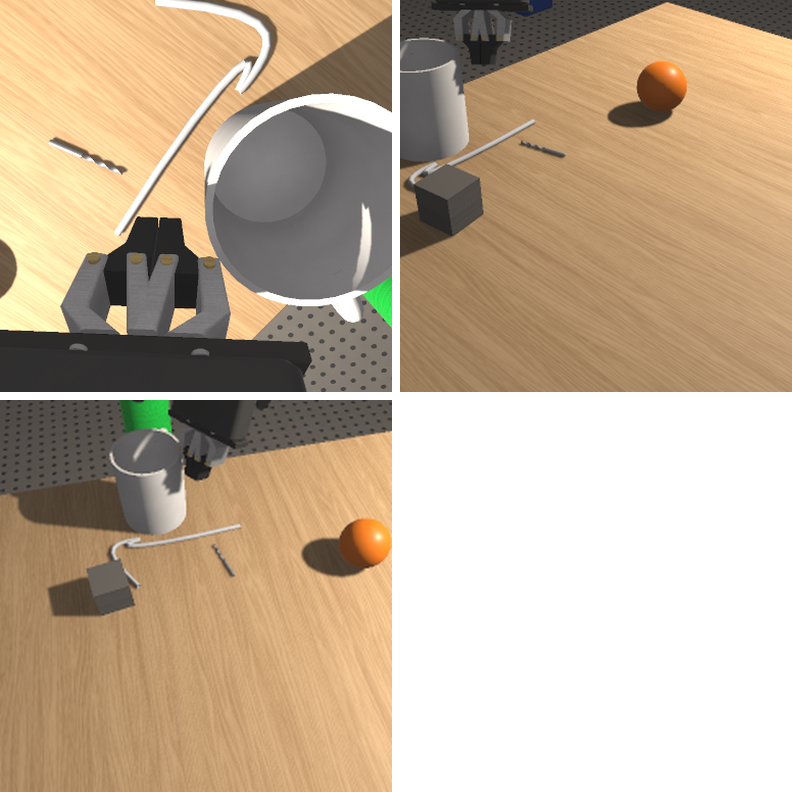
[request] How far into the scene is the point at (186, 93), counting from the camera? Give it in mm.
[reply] 202 mm
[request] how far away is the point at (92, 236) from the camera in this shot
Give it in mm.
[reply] 228 mm
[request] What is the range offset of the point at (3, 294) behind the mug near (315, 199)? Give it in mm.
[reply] 34 mm
